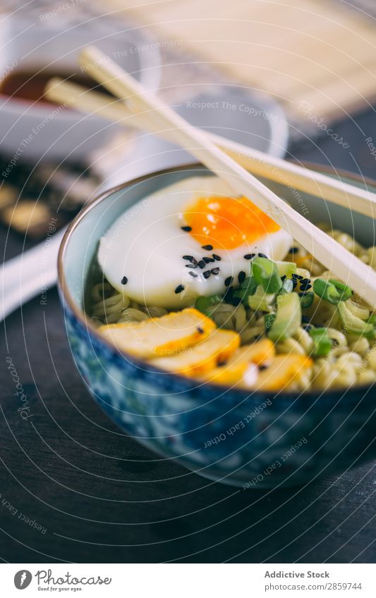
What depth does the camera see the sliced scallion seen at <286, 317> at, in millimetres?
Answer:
298
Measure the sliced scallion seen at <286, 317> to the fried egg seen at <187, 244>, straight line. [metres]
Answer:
0.058
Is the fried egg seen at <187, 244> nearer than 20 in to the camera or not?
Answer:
Yes.
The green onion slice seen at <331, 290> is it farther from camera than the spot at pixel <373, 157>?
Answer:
No.
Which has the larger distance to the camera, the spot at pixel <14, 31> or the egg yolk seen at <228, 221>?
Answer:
spot at pixel <14, 31>
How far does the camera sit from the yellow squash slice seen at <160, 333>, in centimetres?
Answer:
29.7
